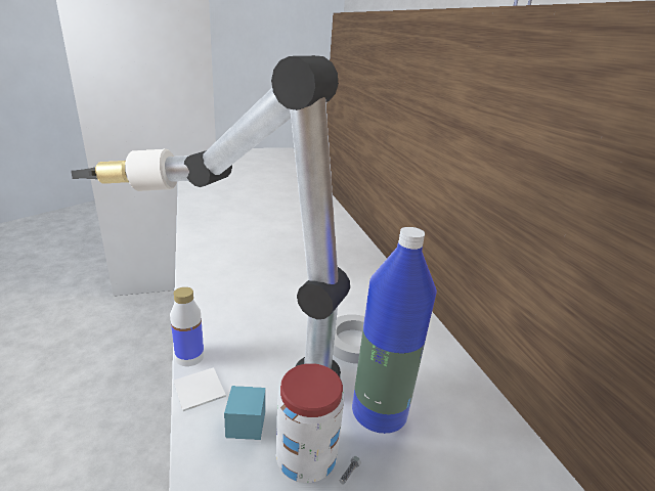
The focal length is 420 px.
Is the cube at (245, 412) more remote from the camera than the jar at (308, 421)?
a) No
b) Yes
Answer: b
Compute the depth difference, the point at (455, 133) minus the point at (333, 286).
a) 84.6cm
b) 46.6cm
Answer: b
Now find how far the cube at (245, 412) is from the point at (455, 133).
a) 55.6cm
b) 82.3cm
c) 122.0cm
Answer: b
